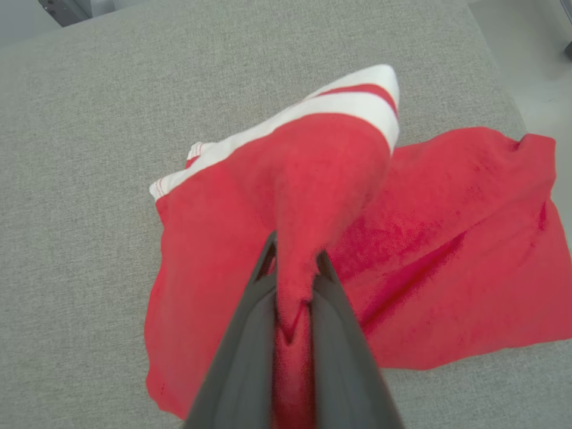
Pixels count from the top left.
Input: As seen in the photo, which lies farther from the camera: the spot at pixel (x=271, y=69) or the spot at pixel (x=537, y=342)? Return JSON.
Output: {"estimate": "spot at pixel (x=271, y=69)"}
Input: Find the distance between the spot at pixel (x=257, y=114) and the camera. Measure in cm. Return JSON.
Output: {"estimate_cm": 23.9}
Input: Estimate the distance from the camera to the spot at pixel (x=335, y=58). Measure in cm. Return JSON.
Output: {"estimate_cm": 25.1}
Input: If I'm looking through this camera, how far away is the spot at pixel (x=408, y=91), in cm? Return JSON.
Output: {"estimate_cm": 24.0}
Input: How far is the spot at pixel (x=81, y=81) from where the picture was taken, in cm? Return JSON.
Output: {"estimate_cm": 26.1}
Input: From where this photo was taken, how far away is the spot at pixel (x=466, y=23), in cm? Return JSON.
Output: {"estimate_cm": 25.8}
